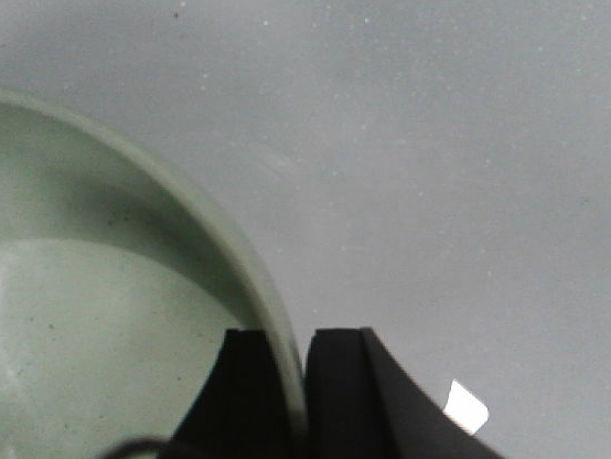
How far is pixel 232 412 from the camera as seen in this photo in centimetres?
8.4

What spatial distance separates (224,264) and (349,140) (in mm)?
49

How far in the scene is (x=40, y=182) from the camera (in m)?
0.145

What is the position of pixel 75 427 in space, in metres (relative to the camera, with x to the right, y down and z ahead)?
(-0.066, 0.057, 0.155)

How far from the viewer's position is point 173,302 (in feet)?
0.502

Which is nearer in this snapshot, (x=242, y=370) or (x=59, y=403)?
(x=242, y=370)

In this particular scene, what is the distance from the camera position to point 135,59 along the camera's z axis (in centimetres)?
15.8

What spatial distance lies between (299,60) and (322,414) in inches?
3.93

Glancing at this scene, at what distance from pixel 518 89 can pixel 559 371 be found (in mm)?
76

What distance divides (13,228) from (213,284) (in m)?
0.058

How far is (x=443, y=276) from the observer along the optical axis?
0.151 metres

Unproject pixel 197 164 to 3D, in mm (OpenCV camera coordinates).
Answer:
(-31, -19, 157)

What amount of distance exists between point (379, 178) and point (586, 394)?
0.079 m

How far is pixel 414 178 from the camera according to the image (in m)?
0.150

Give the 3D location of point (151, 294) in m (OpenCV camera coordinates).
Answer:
(-0.044, 0.018, 0.153)

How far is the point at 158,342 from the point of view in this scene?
15.4 cm

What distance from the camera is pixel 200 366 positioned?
0.152m

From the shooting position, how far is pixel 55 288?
154 millimetres

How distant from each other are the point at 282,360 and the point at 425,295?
0.208 feet

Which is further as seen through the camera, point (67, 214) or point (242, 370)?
point (67, 214)
